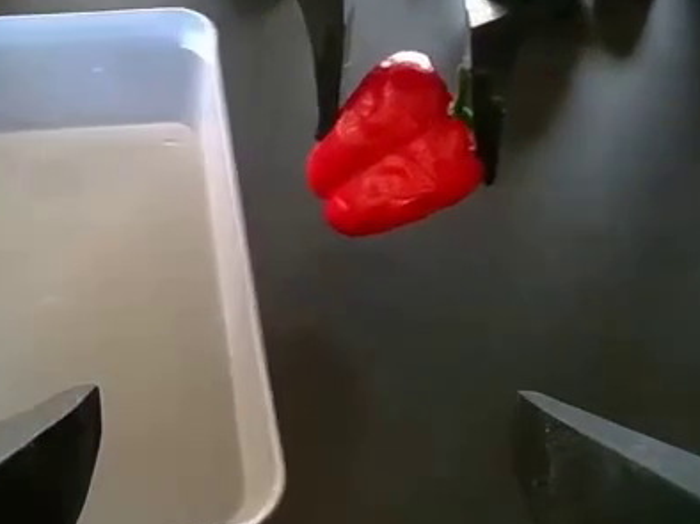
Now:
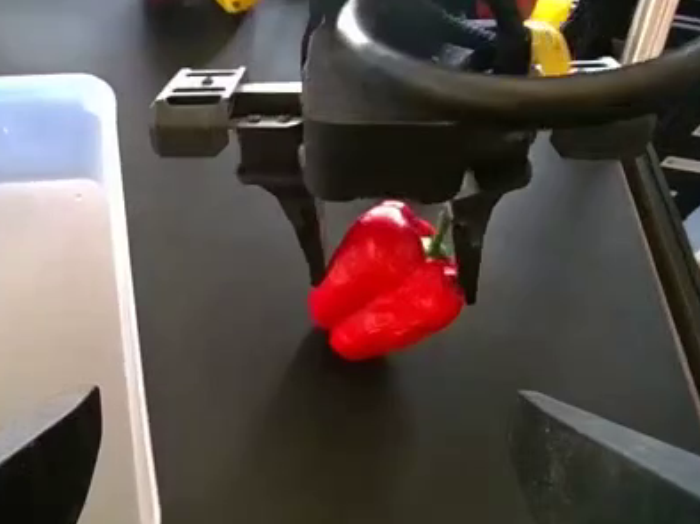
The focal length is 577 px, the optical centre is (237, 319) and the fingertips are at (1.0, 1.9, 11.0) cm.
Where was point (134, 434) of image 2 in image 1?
[237, 384]
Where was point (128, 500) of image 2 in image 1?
[239, 453]
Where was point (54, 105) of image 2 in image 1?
[149, 43]
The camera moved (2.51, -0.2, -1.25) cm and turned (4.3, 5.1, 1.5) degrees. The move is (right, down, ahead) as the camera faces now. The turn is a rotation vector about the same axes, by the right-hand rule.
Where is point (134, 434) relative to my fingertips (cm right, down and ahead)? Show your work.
Match in image 1: (237, 384)
Lens distortion: small
Without the rotation = (237, 384) rotated by (-4.3, -5.1, -1.5) degrees = (187, 429)
Parallax in x = 187 - 134 = 53 px
Pixels from centre = 187 - 237 = -50 px
Depth = (focal length * move right - pixels from centre * move ahead) / parallax = (577 * 2.51 - (-50) * (-1.25)) / 53 = (1448.27 - 62.5) / 53 = 1385.77 / 53 = 26.1 cm
Right of the camera = (x - centre x) * depth / focal length = (134 - 237) * 26.1 / 577 = -4.7 cm
Down from the camera = (y - centre y) * depth / focal length = (434 - 319) * 26.1 / 577 = 5.2 cm
From the fingertips = (right, down, depth) - fingertips = (-4.7, 5.2, 26.1) - (1.0, 1.9, 11.0) = (-5.7, 3.3, 15.1) cm
Would closing now pinch that exact spot? no
